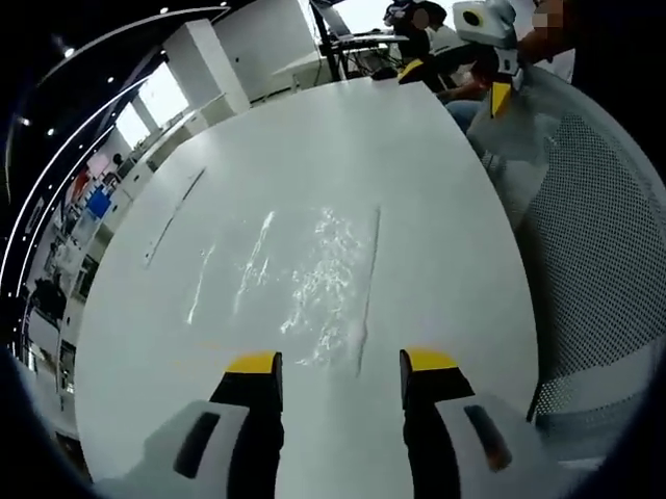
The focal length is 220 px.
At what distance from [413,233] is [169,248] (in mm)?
396

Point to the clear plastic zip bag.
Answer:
[301, 286]

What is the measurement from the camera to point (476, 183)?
219 mm

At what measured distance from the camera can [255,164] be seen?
1.226 feet

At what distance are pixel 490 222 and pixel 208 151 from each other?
2.356 ft

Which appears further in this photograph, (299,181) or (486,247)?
(299,181)

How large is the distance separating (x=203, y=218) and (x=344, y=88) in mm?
541

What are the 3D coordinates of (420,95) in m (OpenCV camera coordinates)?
(0.196, -0.364, 0.400)

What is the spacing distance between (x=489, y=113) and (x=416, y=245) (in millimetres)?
248

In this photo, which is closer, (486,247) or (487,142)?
(486,247)

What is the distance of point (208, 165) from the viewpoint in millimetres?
467

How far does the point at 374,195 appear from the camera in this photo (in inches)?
9.71

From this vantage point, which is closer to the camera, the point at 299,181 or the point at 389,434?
the point at 389,434

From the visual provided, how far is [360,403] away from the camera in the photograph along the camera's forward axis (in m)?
0.14

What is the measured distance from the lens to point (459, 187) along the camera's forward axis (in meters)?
0.22

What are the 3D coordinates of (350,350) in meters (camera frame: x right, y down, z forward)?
(0.010, 0.081, 0.161)

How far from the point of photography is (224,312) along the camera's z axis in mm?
211

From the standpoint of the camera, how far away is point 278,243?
24.4 cm

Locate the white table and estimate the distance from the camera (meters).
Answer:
(311, 136), 0.377 meters
